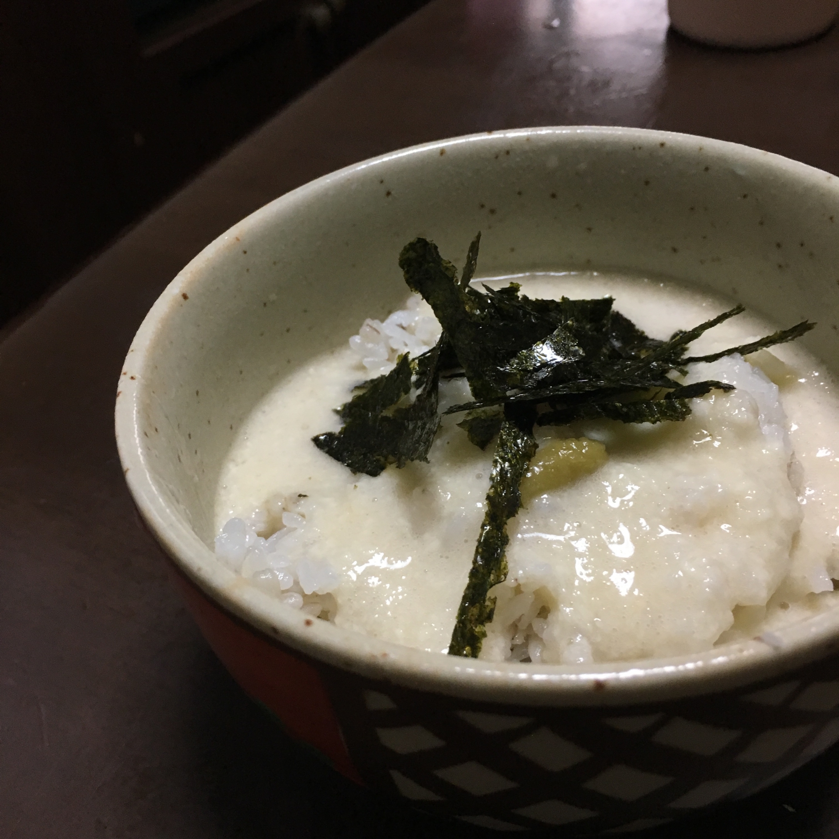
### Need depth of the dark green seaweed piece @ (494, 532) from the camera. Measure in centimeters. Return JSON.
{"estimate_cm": 16.9}

